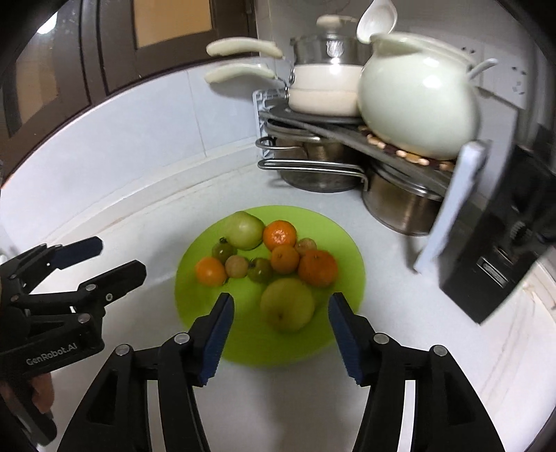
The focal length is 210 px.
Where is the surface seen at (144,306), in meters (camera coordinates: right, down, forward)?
(-0.178, 0.088, 0.230)

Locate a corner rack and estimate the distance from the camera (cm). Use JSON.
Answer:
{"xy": [312, 121], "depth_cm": 27.7}

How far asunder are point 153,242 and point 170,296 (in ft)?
0.41

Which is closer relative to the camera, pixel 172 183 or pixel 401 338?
pixel 401 338

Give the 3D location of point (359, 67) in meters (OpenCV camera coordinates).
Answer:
(0.116, -0.254, 0.226)

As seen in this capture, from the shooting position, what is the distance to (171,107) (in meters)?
0.32

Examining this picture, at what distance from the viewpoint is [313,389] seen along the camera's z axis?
0.521 ft

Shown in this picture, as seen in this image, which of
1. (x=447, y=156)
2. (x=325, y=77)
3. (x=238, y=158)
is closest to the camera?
(x=447, y=156)

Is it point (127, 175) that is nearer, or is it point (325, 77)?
point (325, 77)

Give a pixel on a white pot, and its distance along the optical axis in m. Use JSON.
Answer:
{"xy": [417, 93], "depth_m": 0.130}

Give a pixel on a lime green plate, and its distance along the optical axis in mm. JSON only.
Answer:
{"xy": [250, 344], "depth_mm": 183}

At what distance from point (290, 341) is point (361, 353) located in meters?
0.13

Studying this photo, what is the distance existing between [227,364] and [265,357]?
4.4 centimetres

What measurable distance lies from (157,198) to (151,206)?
0.84 inches

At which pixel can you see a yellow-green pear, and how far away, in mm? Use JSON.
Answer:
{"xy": [288, 304], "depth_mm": 175}

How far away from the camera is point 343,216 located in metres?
0.32

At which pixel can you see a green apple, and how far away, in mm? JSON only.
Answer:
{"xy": [245, 229], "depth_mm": 253}

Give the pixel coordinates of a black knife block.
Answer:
(493, 243)

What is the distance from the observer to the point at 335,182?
0.35 metres

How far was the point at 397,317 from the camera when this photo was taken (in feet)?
0.65

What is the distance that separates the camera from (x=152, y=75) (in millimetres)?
290

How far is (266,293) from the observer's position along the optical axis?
18.8 centimetres

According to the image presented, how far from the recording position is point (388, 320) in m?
0.20
